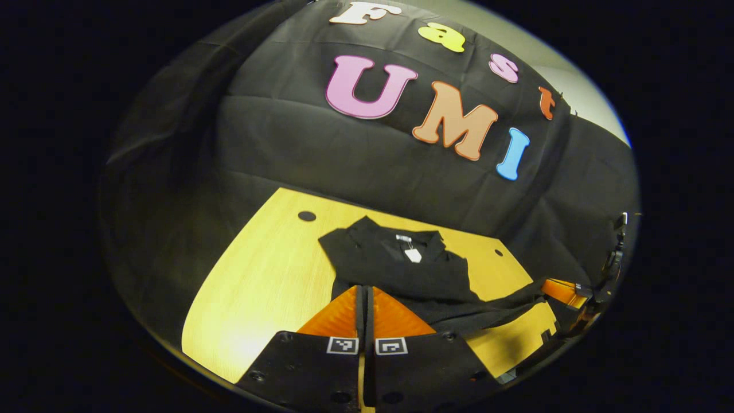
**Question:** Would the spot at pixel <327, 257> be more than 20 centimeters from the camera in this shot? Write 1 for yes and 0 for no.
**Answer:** 1

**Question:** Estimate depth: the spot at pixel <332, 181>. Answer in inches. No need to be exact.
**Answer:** 26 inches

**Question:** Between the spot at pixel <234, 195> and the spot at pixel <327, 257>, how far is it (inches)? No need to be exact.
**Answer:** 24 inches

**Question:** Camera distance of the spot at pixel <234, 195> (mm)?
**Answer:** 643 millimeters

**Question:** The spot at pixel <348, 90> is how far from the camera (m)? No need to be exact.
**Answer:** 0.51 meters

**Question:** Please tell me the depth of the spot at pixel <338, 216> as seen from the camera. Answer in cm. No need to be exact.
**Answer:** 55 centimeters

